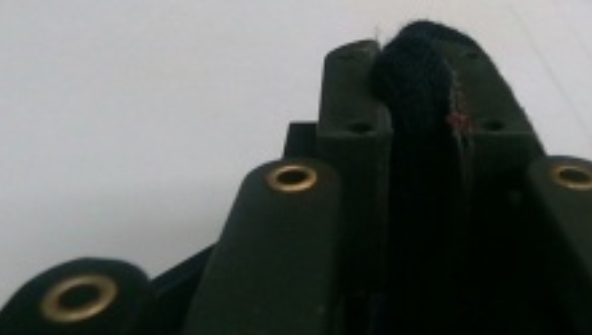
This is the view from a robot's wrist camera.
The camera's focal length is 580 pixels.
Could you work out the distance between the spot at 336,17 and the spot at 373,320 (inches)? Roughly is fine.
9
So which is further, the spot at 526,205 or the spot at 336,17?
spot at 336,17
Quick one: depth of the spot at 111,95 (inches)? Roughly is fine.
10
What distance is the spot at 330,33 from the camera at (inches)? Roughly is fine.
11
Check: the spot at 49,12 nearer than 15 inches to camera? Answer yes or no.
Yes.
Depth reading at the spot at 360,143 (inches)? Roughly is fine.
3
